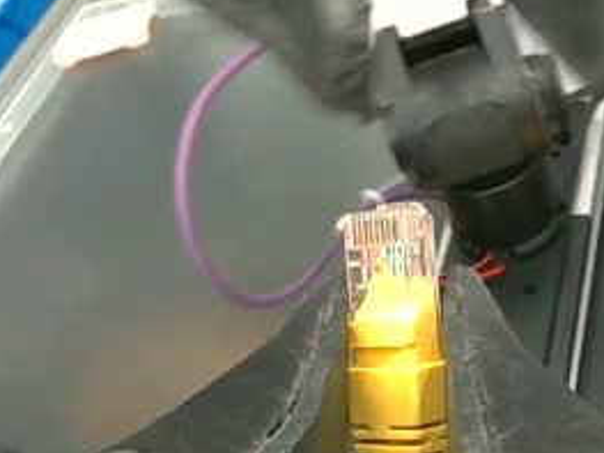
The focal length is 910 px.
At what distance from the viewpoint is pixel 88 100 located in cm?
80.8

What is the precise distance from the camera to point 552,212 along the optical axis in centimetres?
48.6

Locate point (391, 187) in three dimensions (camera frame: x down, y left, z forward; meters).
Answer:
(-0.026, -0.059, 0.586)

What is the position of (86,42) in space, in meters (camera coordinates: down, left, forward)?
(-0.169, 0.194, 0.855)

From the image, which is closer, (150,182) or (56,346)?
(56,346)

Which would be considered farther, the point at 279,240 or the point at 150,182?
the point at 150,182

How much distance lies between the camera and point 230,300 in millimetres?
583

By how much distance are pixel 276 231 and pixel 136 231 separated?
11.6cm

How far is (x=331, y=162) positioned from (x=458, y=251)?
0.466 ft

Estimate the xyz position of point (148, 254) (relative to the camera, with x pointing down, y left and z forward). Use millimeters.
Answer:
(18, 103, 645)

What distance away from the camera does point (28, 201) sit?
29.31 inches

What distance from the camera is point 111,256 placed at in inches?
25.95

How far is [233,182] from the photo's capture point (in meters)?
0.66

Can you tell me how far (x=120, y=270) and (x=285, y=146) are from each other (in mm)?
142

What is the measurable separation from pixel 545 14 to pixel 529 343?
357mm

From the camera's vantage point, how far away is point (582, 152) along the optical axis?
1.740 feet

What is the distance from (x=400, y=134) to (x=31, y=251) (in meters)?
0.38

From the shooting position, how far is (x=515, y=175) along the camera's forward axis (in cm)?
45.0

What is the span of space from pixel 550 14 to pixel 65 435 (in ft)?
1.64

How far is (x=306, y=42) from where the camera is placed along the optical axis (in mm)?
106
